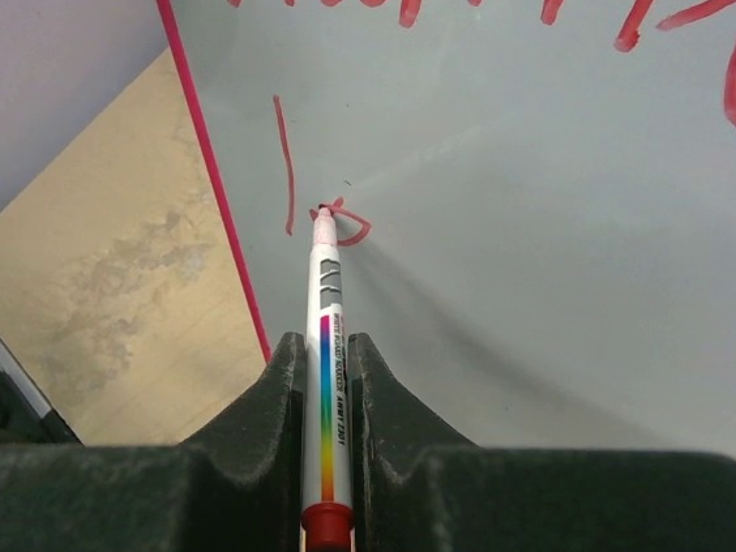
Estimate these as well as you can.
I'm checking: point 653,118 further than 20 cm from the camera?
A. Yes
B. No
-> B
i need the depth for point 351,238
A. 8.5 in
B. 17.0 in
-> A
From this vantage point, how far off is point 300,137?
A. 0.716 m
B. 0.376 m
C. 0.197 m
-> C
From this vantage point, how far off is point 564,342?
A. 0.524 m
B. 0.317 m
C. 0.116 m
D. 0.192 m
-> D
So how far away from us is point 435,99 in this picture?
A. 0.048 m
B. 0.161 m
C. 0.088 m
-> B
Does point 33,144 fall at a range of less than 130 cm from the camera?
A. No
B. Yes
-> B
